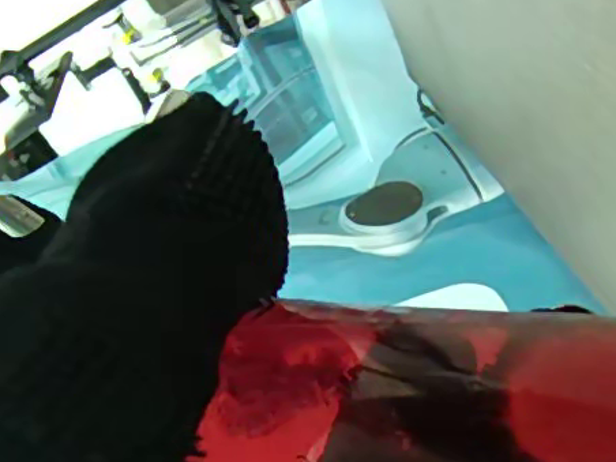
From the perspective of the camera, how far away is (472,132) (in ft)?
2.698

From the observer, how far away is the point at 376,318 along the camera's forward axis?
88 millimetres

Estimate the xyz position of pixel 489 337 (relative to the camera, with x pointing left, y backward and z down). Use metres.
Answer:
(-0.021, -0.082, 0.012)

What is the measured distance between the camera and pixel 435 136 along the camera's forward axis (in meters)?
0.906

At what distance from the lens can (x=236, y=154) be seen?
0.098 m

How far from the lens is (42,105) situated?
7.303 feet

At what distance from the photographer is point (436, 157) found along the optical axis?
34.84 inches

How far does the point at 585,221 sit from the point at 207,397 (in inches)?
21.44

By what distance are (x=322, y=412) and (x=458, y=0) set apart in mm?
610

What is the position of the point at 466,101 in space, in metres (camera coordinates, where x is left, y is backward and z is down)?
(-0.165, -0.785, -0.130)

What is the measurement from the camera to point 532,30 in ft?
1.658

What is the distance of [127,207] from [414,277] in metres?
0.723

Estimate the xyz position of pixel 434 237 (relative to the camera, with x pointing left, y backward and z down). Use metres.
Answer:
(-0.140, -0.819, 0.009)

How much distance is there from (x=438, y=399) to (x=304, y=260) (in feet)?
2.638

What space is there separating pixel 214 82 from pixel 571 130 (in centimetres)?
68.4

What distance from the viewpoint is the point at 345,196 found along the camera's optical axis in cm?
92.2

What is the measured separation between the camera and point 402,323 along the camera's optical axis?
0.086 metres

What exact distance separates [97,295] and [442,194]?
2.606ft
